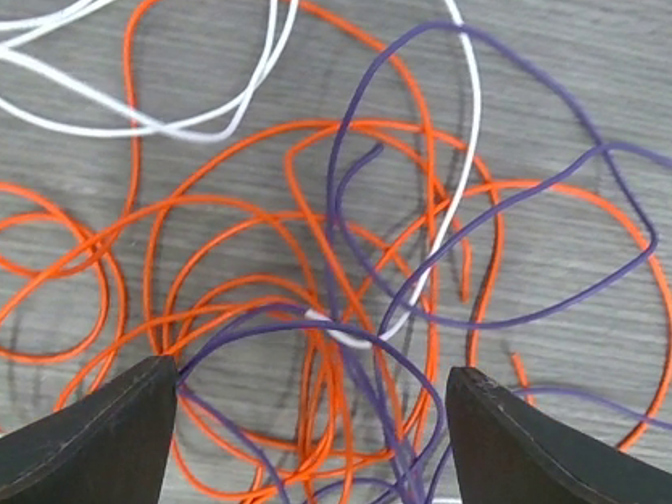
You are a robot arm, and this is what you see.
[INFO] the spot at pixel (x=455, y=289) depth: 197 mm
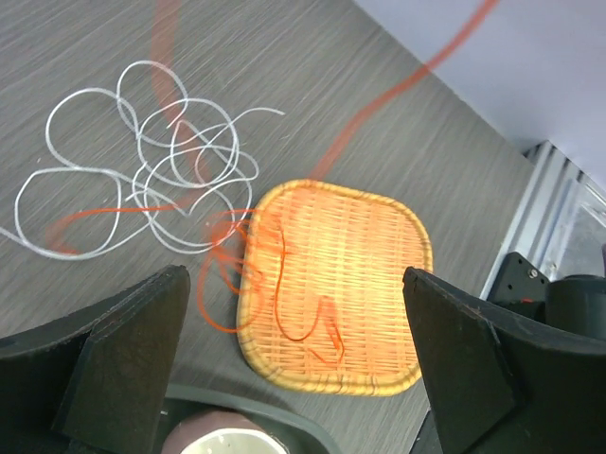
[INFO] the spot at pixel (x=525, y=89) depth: 517 mm
